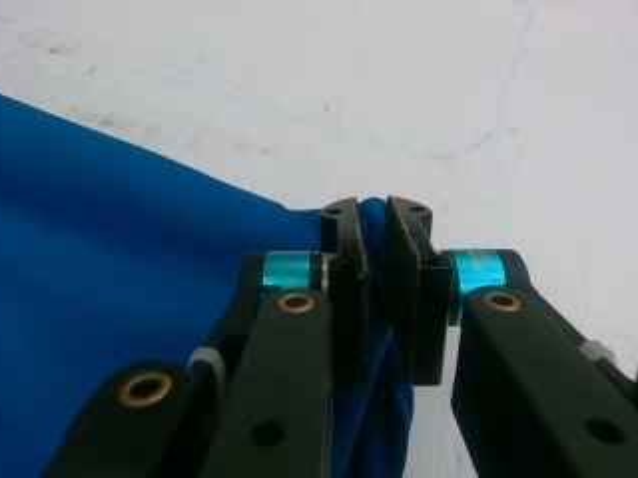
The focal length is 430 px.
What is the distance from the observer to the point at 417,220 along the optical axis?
0.326 feet

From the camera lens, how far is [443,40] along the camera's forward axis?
9.49 inches

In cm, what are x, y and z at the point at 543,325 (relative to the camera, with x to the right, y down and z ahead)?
(3.4, 1.3, 6.5)

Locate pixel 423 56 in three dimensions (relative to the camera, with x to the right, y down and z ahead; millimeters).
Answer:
(57, -99, 232)

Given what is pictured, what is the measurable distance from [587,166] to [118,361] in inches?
7.66

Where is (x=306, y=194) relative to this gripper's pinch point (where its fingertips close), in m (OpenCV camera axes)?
(-0.016, -0.024, 0.063)

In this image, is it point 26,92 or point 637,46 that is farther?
point 637,46

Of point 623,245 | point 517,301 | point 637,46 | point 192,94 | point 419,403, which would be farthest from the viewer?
point 637,46

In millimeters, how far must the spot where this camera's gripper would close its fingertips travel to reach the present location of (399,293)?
19

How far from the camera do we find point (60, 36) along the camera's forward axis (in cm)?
24.3

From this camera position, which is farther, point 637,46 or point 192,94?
point 637,46

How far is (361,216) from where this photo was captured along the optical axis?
0.371ft

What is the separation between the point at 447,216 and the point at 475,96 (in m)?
0.080

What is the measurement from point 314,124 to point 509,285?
0.137 metres

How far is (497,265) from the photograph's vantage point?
0.086 m

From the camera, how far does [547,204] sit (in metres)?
0.173

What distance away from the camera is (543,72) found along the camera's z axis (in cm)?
22.4

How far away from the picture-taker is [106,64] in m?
0.228

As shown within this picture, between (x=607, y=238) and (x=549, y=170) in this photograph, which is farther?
(x=549, y=170)

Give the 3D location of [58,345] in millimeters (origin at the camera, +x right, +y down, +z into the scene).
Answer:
(-72, 30, 121)

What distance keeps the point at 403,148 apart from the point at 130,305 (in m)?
0.127

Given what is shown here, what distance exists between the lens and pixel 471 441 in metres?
0.073

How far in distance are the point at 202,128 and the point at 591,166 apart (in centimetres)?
17.3

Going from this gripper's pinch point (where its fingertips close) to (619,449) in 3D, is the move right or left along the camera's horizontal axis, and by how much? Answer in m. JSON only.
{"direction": "right", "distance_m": 0.020}

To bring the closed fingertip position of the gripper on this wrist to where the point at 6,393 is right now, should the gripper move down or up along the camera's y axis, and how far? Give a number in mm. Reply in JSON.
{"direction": "down", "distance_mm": 33}

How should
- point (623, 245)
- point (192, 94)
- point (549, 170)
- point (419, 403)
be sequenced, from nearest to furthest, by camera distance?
1. point (419, 403)
2. point (623, 245)
3. point (549, 170)
4. point (192, 94)

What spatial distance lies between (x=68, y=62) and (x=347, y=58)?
147 millimetres
